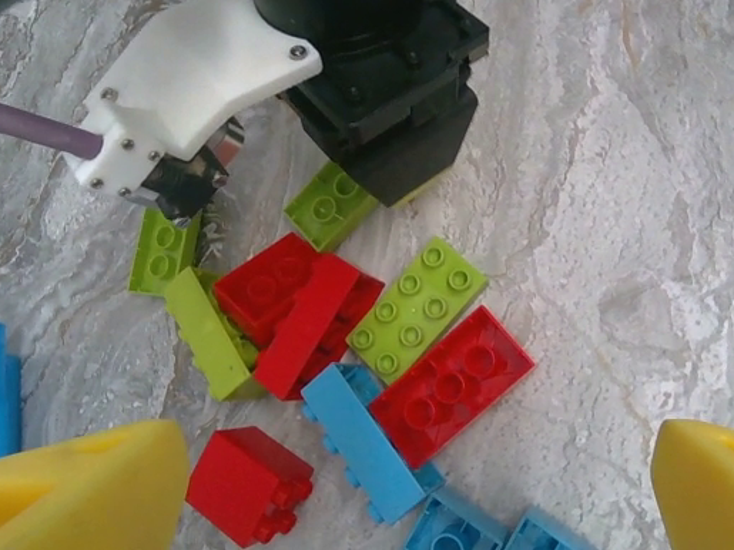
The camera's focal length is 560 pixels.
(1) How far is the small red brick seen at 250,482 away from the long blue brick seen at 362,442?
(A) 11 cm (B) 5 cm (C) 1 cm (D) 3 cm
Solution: B
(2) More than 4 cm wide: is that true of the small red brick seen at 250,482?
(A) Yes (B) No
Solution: A
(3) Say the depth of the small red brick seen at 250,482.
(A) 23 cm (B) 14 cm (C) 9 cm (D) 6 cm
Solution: A
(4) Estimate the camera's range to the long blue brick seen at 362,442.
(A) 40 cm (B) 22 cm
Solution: B
